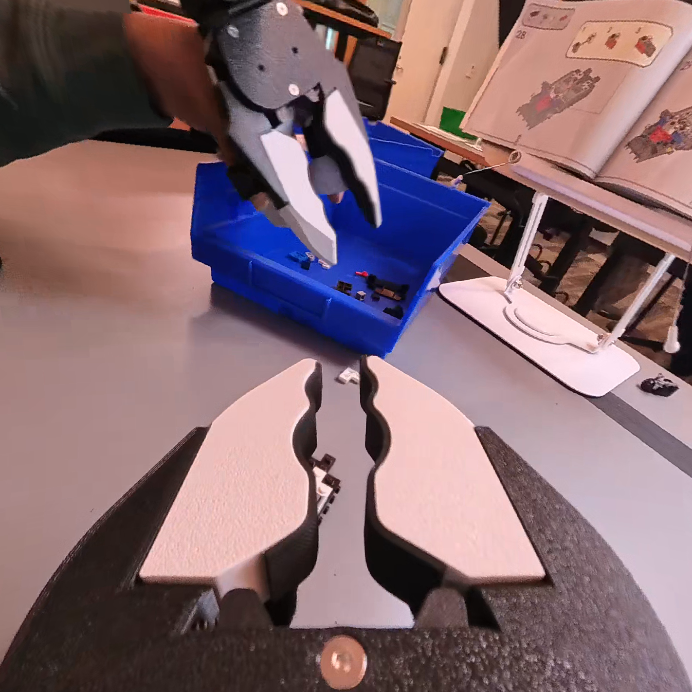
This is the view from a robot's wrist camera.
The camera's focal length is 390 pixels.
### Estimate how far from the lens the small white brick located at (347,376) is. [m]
0.318 meters.

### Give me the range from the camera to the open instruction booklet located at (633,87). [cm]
35.8 centimeters.

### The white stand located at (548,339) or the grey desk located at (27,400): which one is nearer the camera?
The grey desk.

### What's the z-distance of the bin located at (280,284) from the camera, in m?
0.337 meters.

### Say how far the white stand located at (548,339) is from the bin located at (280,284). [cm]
32.1 centimeters.

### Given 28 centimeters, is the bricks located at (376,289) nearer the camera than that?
No.

